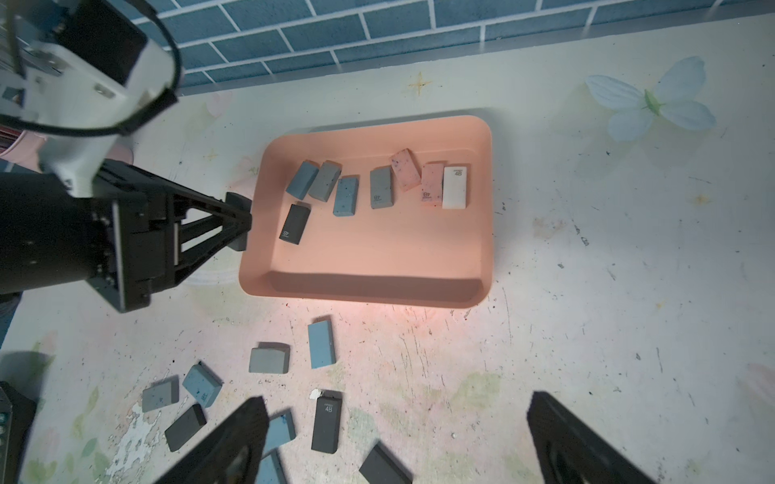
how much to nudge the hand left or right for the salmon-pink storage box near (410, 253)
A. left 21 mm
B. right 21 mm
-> B
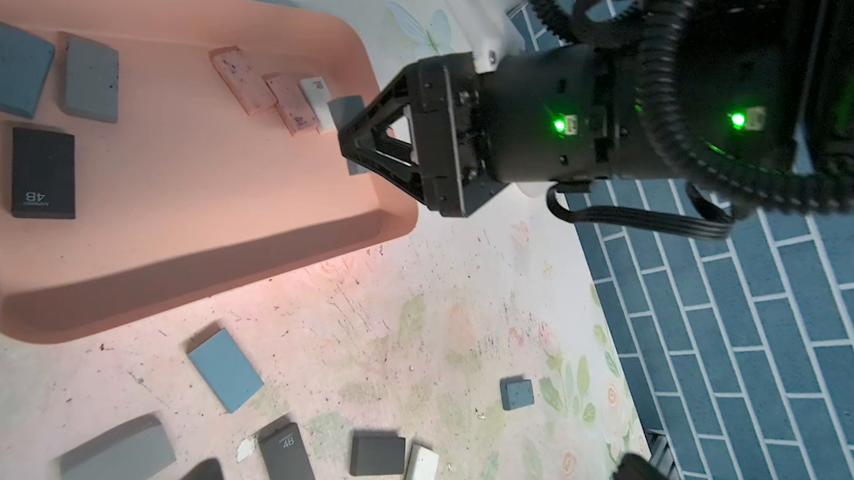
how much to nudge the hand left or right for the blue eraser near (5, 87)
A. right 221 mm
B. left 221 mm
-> B
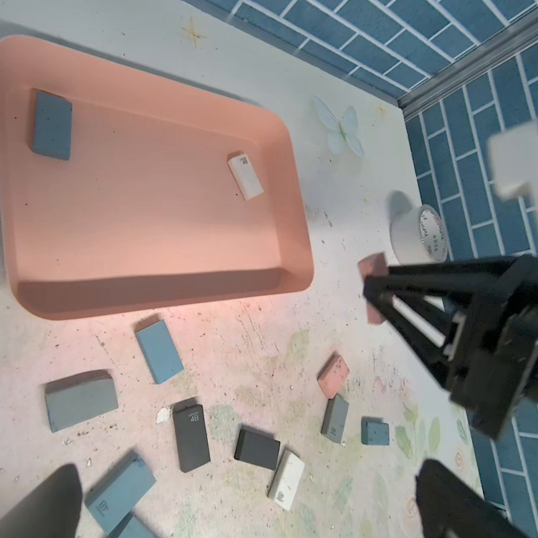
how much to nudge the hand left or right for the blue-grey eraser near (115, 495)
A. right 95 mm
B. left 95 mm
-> B
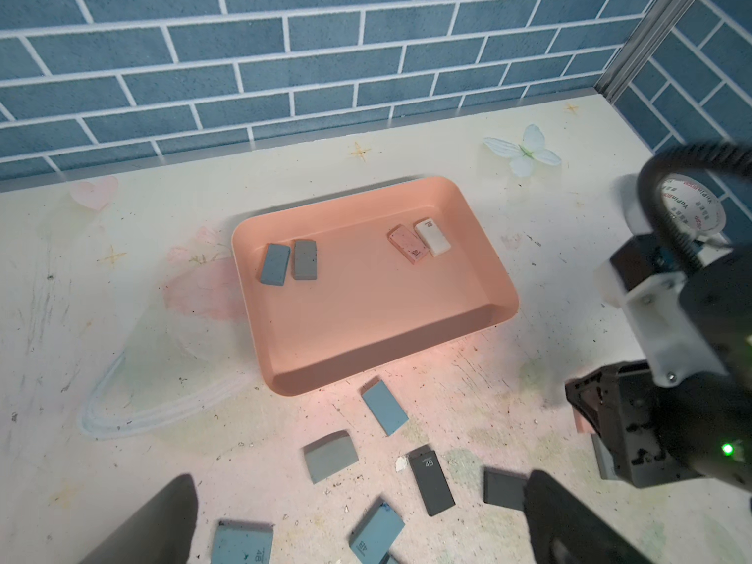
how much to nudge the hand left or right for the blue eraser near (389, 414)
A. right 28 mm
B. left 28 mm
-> A
